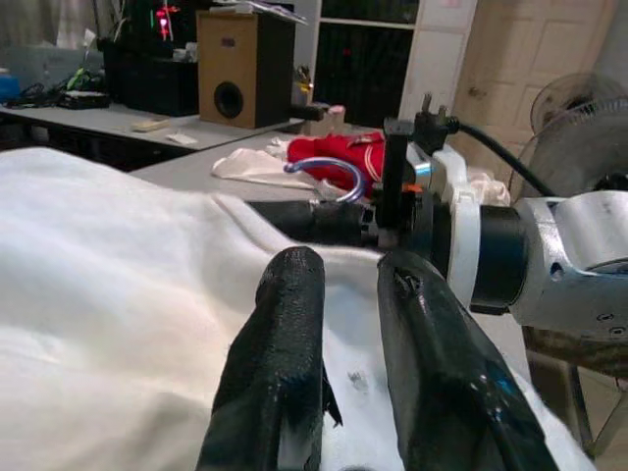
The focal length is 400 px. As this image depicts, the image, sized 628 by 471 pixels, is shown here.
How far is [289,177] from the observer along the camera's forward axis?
2.586ft

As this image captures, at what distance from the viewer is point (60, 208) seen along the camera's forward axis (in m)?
0.179

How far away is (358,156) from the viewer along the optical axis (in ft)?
2.385

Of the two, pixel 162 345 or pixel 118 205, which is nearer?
pixel 162 345

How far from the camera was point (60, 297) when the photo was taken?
0.454 feet

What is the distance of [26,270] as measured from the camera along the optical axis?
5.51 inches

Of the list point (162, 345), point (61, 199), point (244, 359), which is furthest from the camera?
point (61, 199)

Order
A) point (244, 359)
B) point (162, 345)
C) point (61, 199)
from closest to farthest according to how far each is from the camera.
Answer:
1. point (244, 359)
2. point (162, 345)
3. point (61, 199)

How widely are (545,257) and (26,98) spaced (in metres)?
1.471

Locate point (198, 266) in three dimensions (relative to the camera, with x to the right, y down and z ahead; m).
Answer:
(-0.048, 0.012, 0.162)

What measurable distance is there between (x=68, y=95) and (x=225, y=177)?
784 mm

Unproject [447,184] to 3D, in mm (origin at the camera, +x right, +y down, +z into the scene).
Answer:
(58, -23, 181)

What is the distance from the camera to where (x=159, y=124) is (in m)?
1.076

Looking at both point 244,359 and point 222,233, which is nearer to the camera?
point 244,359

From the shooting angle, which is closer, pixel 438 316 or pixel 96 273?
pixel 438 316

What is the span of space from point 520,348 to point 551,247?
0.887 ft

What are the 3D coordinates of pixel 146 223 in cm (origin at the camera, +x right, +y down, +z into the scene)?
(-7.8, -0.6, 18.1)

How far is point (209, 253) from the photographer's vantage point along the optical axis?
0.541ft

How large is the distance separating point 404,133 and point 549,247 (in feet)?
0.261

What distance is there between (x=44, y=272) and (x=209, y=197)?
2.89 inches

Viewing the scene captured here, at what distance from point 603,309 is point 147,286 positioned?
0.596 feet

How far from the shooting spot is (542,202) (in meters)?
0.177

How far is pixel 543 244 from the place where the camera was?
0.528ft
